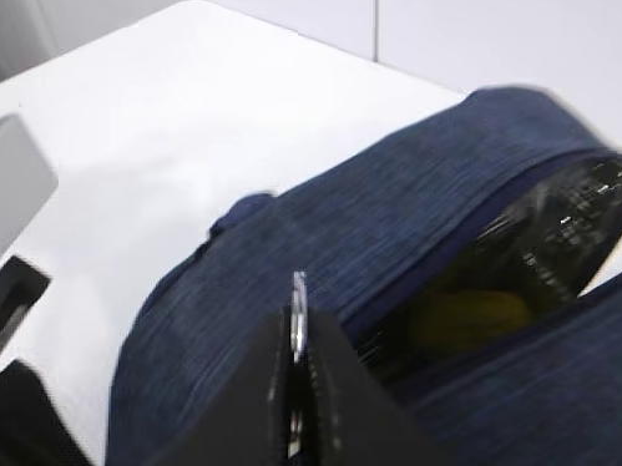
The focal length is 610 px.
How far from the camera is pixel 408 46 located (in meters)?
0.62

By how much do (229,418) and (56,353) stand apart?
368 millimetres

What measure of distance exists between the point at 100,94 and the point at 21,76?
120mm

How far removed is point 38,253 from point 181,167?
142 millimetres

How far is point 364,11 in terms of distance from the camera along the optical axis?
636mm

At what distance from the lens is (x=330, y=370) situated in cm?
9.3

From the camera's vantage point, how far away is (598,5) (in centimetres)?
46.8

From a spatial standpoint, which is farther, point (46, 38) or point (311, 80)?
point (46, 38)

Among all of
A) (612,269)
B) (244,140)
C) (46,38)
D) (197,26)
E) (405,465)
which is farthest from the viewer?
(46,38)

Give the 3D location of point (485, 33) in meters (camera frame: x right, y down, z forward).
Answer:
(0.156, -0.179, 0.550)

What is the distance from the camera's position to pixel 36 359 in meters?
0.41

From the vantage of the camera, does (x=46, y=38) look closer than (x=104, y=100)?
No

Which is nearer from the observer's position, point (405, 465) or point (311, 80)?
point (405, 465)

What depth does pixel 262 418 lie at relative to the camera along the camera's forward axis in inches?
3.17

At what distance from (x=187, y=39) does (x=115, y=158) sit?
9.60 inches

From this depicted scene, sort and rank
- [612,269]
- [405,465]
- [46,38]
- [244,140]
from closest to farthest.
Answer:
1. [405,465]
2. [612,269]
3. [244,140]
4. [46,38]

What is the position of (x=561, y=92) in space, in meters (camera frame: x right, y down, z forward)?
(0.215, -0.121, 0.531)

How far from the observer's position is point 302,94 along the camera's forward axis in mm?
631

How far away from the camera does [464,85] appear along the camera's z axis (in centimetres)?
59.8

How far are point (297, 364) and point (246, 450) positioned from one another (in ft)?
0.10

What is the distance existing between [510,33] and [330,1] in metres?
0.21

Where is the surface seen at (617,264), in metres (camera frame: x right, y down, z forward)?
(0.213, 0.022, 0.432)

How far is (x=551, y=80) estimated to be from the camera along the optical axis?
20.90 inches
